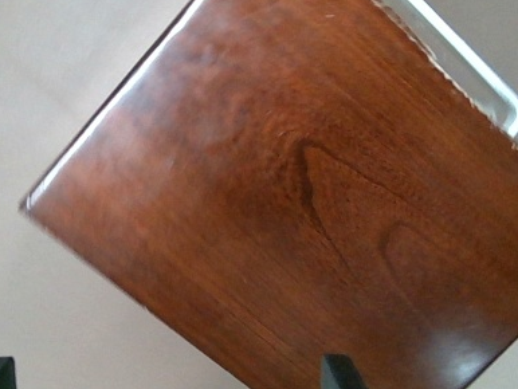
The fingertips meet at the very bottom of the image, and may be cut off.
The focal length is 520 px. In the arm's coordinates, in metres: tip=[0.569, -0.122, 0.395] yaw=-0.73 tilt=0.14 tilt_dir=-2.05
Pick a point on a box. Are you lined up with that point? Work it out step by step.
Box: at (305, 176)
Spot straight below the gripper: (175, 208)
Gap right in the picture: about 0.087 m
Gap up in the picture: about 0.019 m
Picture right, in the arm's axes = (cos(yaw), sin(yaw)) = (cos(-0.73), sin(-0.73)) = (0.745, -0.667)
Picture up, in the arm's axes = (-sin(yaw), cos(yaw)) = (0.667, 0.745)
Move = gap right * picture right + gap up * picture up = 0.087 * (0.745, -0.667) + 0.019 * (0.667, 0.745) = (0.077, -0.044) m
New position = tip + move = (0.569, -0.122) + (0.077, -0.044) = (0.646, -0.166) m
Distance to move = sqrt(0.077^2 + (-0.044)^2) = 0.089 m
Lined up (within 0.02 m)? 0.089 >= 0.02, so no
